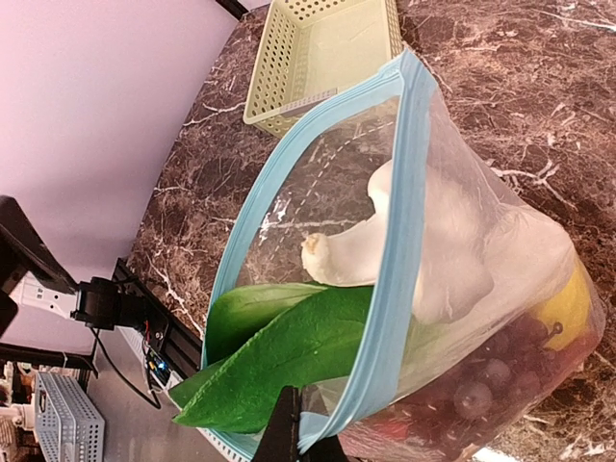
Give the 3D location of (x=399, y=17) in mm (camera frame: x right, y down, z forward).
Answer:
(154, -327, 416)

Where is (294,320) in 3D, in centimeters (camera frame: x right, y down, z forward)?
(-0.2, 3.4, 12.4)

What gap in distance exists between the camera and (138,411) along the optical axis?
0.52m

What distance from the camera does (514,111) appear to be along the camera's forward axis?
0.29m

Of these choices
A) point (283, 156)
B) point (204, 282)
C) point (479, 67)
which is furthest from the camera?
point (204, 282)

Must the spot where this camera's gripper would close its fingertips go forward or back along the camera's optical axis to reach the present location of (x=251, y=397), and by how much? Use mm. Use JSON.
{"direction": "forward", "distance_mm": 20}

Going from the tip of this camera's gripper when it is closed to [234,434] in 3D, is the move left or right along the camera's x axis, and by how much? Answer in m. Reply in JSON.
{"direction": "left", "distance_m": 0.027}

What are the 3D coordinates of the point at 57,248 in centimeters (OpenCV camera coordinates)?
(-52.9, 3.8, 58.7)

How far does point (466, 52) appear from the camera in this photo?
0.34 meters

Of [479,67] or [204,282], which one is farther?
[204,282]

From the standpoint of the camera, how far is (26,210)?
0.52 meters

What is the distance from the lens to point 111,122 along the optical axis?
24.40 inches

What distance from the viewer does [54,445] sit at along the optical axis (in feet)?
1.91

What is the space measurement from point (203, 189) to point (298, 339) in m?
0.50

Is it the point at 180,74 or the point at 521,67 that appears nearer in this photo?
the point at 521,67

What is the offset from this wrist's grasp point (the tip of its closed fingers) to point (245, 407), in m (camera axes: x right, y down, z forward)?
(-0.021, 0.015, 0.019)

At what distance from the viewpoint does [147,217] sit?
2.236 feet

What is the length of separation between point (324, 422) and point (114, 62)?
785mm

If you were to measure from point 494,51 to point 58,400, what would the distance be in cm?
105.8

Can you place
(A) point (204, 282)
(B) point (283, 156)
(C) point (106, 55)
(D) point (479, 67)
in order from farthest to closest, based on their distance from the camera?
(C) point (106, 55)
(A) point (204, 282)
(D) point (479, 67)
(B) point (283, 156)

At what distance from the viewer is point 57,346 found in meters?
0.63

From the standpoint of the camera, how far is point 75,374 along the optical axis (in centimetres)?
72.7

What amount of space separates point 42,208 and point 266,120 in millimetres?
526

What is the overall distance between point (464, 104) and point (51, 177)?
2.439 feet

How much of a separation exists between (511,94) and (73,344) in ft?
3.24

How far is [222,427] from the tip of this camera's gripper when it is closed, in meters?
0.04

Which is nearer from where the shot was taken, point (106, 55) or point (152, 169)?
point (106, 55)
